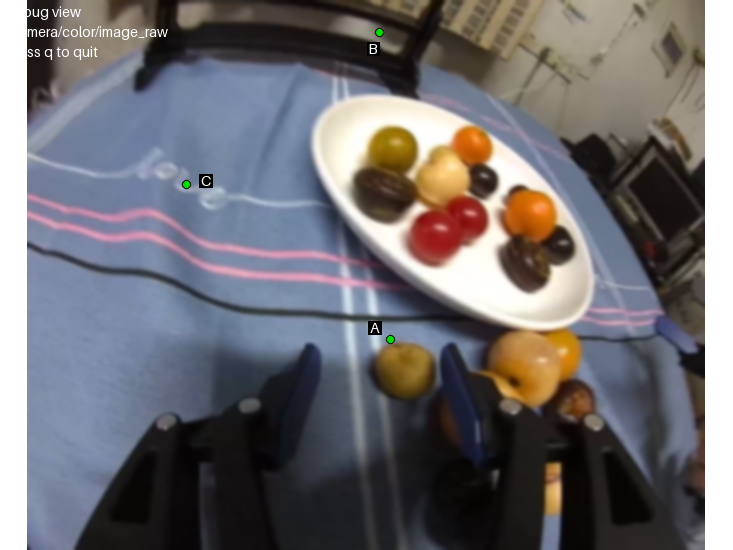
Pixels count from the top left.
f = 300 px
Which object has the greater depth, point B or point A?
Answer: point B
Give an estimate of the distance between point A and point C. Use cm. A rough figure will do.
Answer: roughly 15 cm
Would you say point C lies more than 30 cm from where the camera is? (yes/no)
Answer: no
